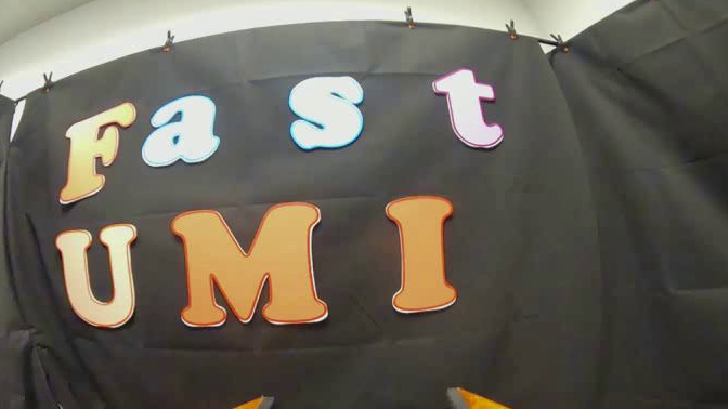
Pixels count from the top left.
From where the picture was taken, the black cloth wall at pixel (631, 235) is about 31.5 inches away.
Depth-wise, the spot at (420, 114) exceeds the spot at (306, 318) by 6.6 inches.
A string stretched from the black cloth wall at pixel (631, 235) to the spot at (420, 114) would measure 28.2 inches.
